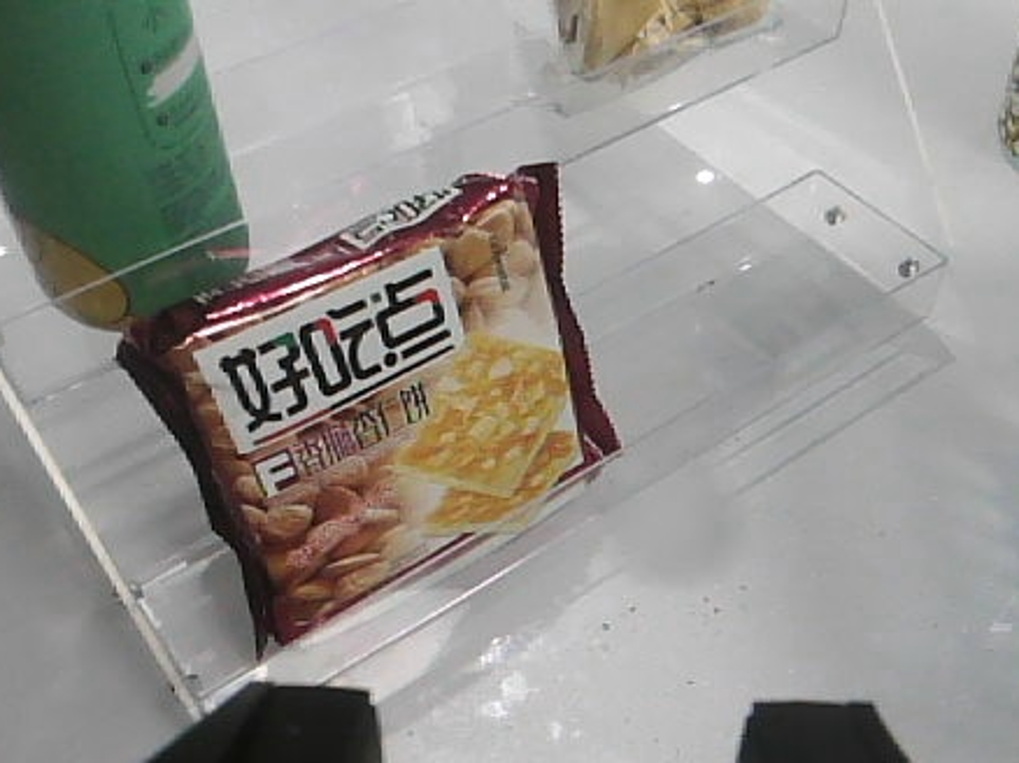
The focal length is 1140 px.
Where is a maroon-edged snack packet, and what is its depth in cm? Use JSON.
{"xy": [375, 405], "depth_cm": 35.1}
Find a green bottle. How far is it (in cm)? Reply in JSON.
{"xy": [82, 94], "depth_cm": 29.1}
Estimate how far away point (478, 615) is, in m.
0.41
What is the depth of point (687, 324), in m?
0.50
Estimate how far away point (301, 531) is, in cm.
35.6
